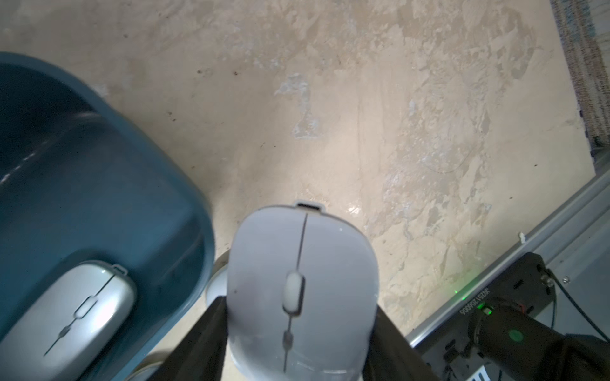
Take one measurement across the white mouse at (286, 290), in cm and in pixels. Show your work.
Physical size ~ 5.5 cm
Edges: (227, 290), (378, 292)
Apparent size = sqrt((378 - 227)**2 + (292 - 290)**2) = 151 px
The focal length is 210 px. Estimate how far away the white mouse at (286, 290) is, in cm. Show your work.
Depth = focal length * physical size / apparent size = 210 * 5.5 / 151 = 7.6 cm
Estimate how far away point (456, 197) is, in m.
0.238
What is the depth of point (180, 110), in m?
0.168
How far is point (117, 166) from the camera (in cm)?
16.1
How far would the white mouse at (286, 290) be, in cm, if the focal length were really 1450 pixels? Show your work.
Depth = focal length * physical size / apparent size = 1450 * 5.5 / 151 = 52.8 cm
